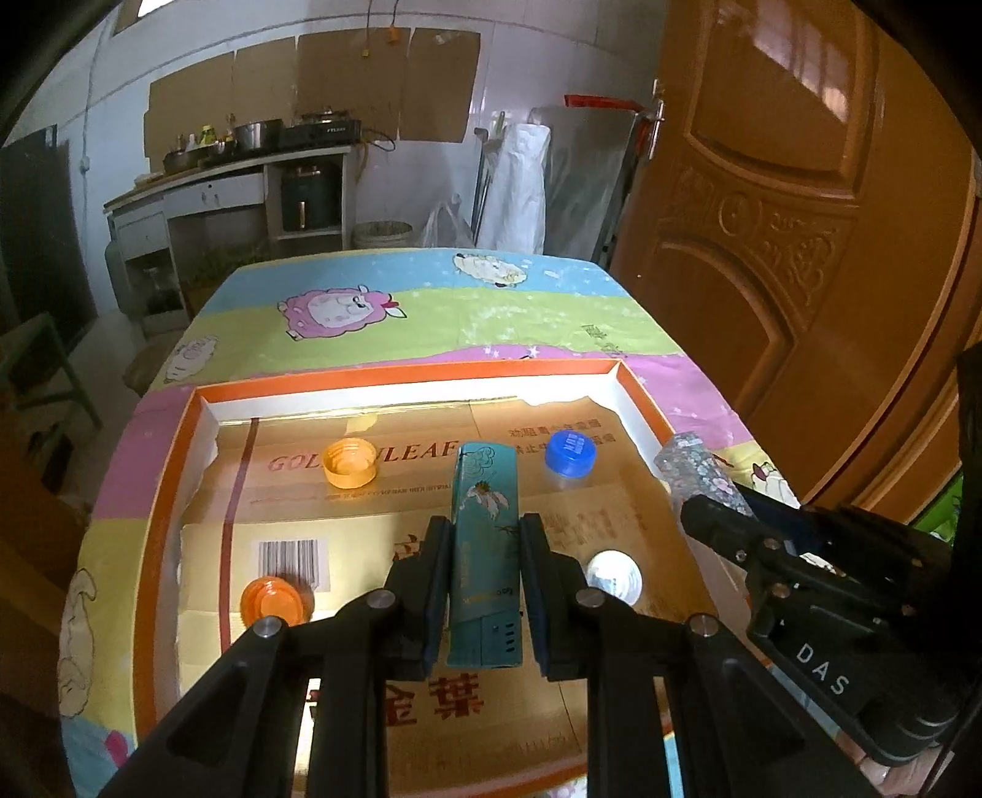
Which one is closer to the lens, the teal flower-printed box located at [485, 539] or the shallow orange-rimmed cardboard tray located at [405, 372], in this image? the teal flower-printed box
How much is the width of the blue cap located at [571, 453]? 3.1 cm
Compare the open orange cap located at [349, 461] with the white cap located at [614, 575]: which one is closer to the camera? the white cap
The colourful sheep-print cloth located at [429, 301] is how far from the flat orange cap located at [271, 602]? 30.4 cm
